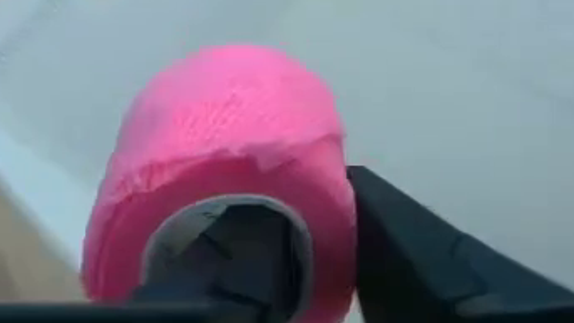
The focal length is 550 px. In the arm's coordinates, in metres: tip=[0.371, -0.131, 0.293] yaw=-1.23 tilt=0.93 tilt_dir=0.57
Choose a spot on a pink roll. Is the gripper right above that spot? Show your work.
Pink roll: pixel (233, 128)
Spot straight below the gripper: (331, 198)
Gap right in the image ≈ -0.008 m
Gap up in the image ≈ 0.000 m
Image right, in the arm's axes = (cos(yaw), sin(yaw)) = (cos(-1.23), sin(-1.23)) = (0.334, -0.942)
Image up, in the arm's axes = (-sin(yaw), cos(yaw)) = (0.942, 0.334)
Move = gap right * image right + gap up * image up = -0.008 * (0.334, -0.942) + 0.000 * (0.942, 0.334) = (-0.003, 0.008) m
New position = tip + move = (0.371, -0.131) + (-0.003, 0.008) = (0.368, -0.123) m
Length of the move = sqrt((-0.003)^2 + 0.008^2) = 0.009 m
Lined up (within 0.02 m)? 0.009 < 0.02, so yes
